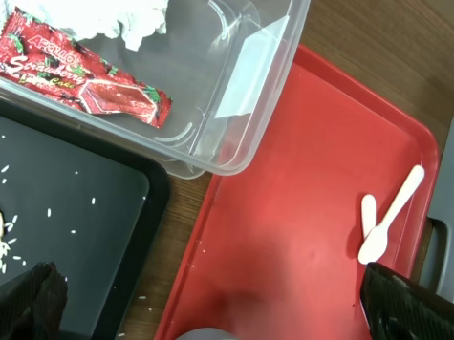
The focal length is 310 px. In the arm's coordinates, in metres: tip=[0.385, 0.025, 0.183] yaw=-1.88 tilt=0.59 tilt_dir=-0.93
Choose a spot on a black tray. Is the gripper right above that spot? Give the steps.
Black tray: pixel (46, 150)
Where the gripper would land: (133, 209)
Offset right in the picture: about -0.069 m
Offset up in the picture: about 0.049 m
Picture right, in the arm's axes = (cos(yaw), sin(yaw)) = (cos(-1.88), sin(-1.88)) = (-0.304, -0.953)
Picture up, in the arm's axes = (-sin(yaw), cos(yaw)) = (0.953, -0.304)
Move = offset right * picture right + offset up * picture up = -0.069 * (-0.304, -0.953) + 0.049 * (0.953, -0.304) = (0.068, 0.051) m
Target = tip + move = (0.385, 0.025) + (0.068, 0.051) = (0.453, 0.076) m
Distance to move = sqrt(0.068^2 + 0.051^2) = 0.085 m
Lined up (within 0.02 m)? 0.085 >= 0.02, so no
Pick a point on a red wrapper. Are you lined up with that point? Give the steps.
Red wrapper: pixel (37, 58)
Where the gripper would land: (133, 209)
Offset right in the picture: about -0.075 m
Offset up in the picture: about 0.119 m
Picture right, in the arm's axes = (cos(yaw), sin(yaw)) = (cos(-1.88), sin(-1.88)) = (-0.304, -0.953)
Picture up, in the arm's axes = (-sin(yaw), cos(yaw)) = (0.953, -0.304)
Move = offset right * picture right + offset up * picture up = -0.075 * (-0.304, -0.953) + 0.119 * (0.953, -0.304) = (0.136, 0.035) m
Target = tip + move = (0.385, 0.025) + (0.136, 0.035) = (0.521, 0.060) m
Distance to move = sqrt(0.136^2 + 0.035^2) = 0.140 m
Lined up (within 0.02 m)? 0.140 >= 0.02, so no
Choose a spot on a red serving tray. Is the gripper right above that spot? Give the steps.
Red serving tray: pixel (269, 281)
Where the gripper would land: (133, 209)
Offset right in the picture: about 0.141 m
Offset up in the picture: about -0.081 m
Picture right, in the arm's axes = (cos(yaw), sin(yaw)) = (cos(-1.88), sin(-1.88)) = (-0.304, -0.953)
Picture up, in the arm's axes = (-sin(yaw), cos(yaw)) = (0.953, -0.304)
Move = offset right * picture right + offset up * picture up = 0.141 * (-0.304, -0.953) + (-0.081) * (0.953, -0.304) = (-0.120, -0.110) m
Target = tip + move = (0.385, 0.025) + (-0.120, -0.110) = (0.265, -0.085) m
Distance to move = sqrt((-0.120)^2 + (-0.110)^2) = 0.163 m
Lined up (within 0.02 m)? 0.163 >= 0.02, so no
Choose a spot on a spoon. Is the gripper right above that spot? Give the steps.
Spoon: pixel (373, 248)
Where the gripper would land: (133, 209)
Offset right in the picture: about 0.276 m
Offset up in the picture: about -0.055 m
Picture right, in the arm's axes = (cos(yaw), sin(yaw)) = (cos(-1.88), sin(-1.88)) = (-0.304, -0.953)
Picture up, in the arm's axes = (-sin(yaw), cos(yaw)) = (0.953, -0.304)
Move = offset right * picture right + offset up * picture up = 0.276 * (-0.304, -0.953) + (-0.055) * (0.953, -0.304) = (-0.136, -0.246) m
Target = tip + move = (0.385, 0.025) + (-0.136, -0.246) = (0.249, -0.221) m
Distance to move = sqrt((-0.136)^2 + (-0.246)^2) = 0.281 m
Lined up (within 0.02 m)? 0.281 >= 0.02, so no
